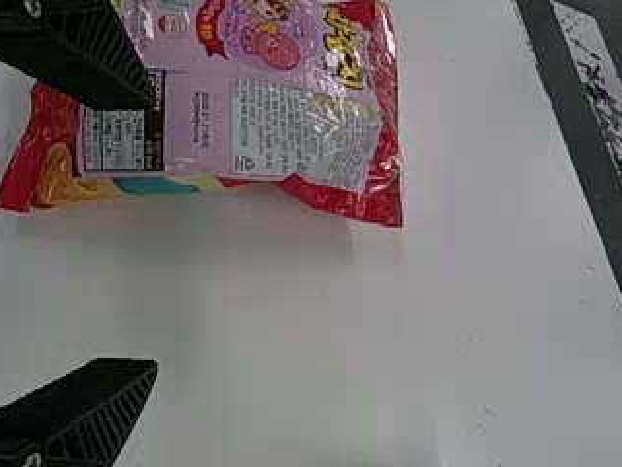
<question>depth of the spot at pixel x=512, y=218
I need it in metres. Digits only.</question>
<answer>0.391</answer>
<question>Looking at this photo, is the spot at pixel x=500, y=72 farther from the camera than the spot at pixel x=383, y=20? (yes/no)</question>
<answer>yes</answer>
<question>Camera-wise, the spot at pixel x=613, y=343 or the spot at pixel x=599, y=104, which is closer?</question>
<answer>spot at pixel x=613, y=343</answer>
